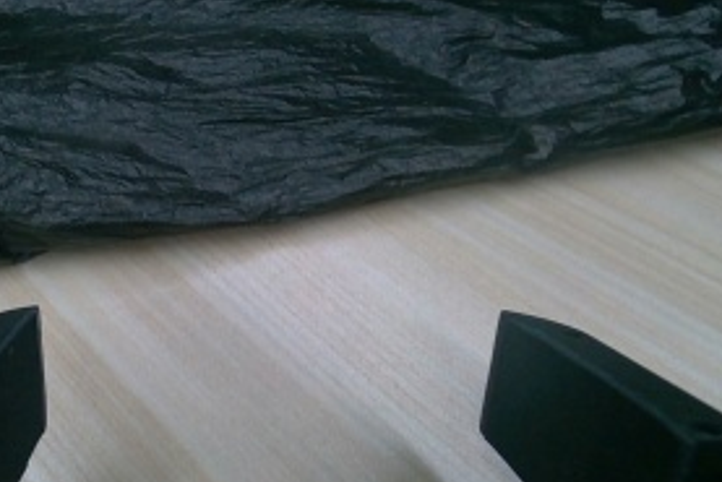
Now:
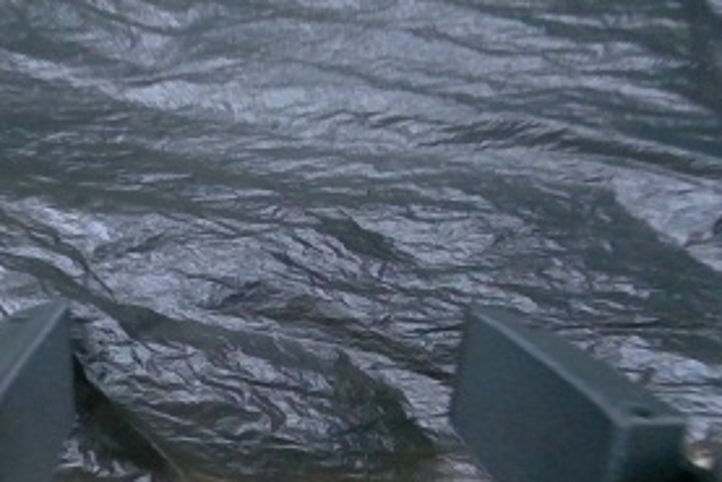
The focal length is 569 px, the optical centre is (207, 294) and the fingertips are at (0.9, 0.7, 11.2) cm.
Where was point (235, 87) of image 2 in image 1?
out of view
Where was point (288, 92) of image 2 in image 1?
out of view
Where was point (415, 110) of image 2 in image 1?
out of view
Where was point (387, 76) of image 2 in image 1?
out of view
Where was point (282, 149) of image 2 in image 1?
[102, 30]
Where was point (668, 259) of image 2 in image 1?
[402, 73]
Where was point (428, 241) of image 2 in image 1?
[209, 70]
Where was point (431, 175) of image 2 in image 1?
[221, 34]
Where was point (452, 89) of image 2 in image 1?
out of view
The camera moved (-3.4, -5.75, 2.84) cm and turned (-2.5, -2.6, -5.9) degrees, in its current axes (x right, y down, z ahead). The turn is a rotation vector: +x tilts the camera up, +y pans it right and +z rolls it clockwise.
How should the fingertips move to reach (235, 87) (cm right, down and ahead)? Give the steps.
Match in image 1: out of view, so can't triangulate
Depth by eye ≈ 17.3 cm
Right of the camera = (x - centre x) · depth / focal length = (235 - 207) · 17.3 / 569 = 0.9 cm
Down from the camera = (y - centre y) · depth / focal length = (87 - 294) · 17.3 / 569 = -6.3 cm
Offset = (right, down, depth) - fingertips = (0.9, -6.3, 17.3) - (0.9, 0.7, 11.2) = (0.0, -7.0, 6.1) cm
Between the fingers? no
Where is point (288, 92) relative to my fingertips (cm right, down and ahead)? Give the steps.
Match in image 1: out of view, so can't triangulate
Depth by eye ≈ 17.1 cm
Right of the camera = (x - centre x) · depth / focal length = (288 - 207) · 17.1 / 569 = 2.4 cm
Down from the camera = (y - centre y) · depth / focal length = (92 - 294) · 17.1 / 569 = -6.1 cm
Offset = (right, down, depth) - fingertips = (2.4, -6.1, 17.1) - (0.9, 0.7, 11.2) = (1.5, -6.8, 5.9) cm
Between the fingers? no
